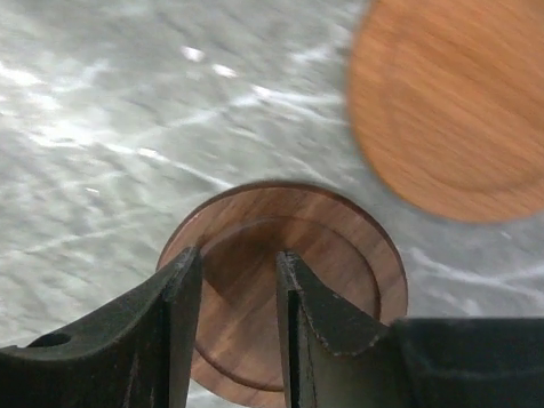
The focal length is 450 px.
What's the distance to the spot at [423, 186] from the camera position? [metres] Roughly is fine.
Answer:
Roughly 0.15 metres.
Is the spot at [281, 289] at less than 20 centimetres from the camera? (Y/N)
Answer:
Y.
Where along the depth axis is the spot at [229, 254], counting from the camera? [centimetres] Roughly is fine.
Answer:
Roughly 16 centimetres.
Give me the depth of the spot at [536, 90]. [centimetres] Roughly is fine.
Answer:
Roughly 14 centimetres.
